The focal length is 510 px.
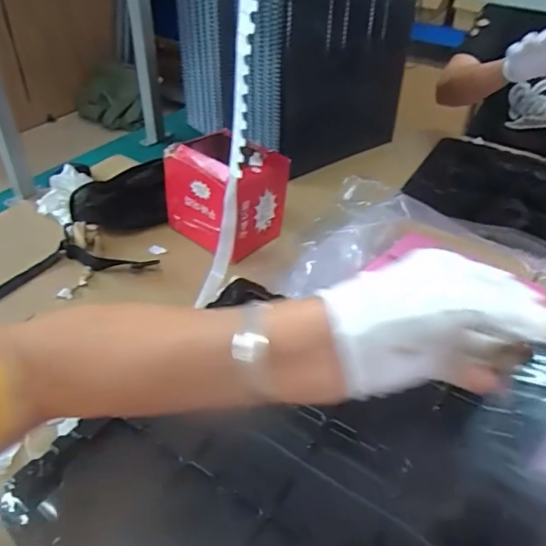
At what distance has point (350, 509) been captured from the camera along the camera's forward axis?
38.9 cm

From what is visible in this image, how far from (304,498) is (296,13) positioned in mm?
796

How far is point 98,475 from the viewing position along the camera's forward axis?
1.338 ft

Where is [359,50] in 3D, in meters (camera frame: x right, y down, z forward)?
(0.166, -0.424, 0.974)

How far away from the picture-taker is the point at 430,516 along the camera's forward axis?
38.7cm

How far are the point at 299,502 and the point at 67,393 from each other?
8.00 inches

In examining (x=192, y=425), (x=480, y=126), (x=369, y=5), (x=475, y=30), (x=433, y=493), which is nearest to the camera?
(x=433, y=493)

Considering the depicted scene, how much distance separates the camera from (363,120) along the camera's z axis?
1.09m

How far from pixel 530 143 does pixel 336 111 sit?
0.44 m

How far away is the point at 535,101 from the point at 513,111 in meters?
0.05

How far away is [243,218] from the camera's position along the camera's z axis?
0.72 meters

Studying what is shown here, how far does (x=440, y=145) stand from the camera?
1069mm

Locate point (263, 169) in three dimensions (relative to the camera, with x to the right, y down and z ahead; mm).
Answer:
(-14, -150, 737)

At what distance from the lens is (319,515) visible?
15.27 inches

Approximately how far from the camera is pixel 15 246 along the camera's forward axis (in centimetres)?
74.3

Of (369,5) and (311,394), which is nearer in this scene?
(311,394)

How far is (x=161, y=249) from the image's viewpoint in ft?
2.58

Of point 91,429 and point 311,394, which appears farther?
point 91,429

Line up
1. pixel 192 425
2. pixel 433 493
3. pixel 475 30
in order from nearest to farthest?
pixel 433 493 → pixel 192 425 → pixel 475 30

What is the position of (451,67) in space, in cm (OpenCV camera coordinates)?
(36.2, -41.6, 103.4)

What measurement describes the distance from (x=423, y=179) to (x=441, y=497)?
2.228 feet

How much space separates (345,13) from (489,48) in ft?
1.27

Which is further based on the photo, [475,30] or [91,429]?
[475,30]
